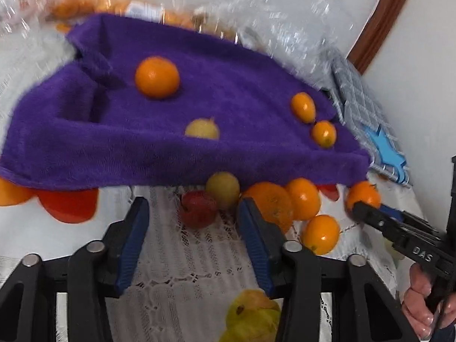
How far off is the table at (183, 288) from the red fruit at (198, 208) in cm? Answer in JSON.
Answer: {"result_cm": 4.7}
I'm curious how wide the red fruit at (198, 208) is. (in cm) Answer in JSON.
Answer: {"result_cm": 2.2}
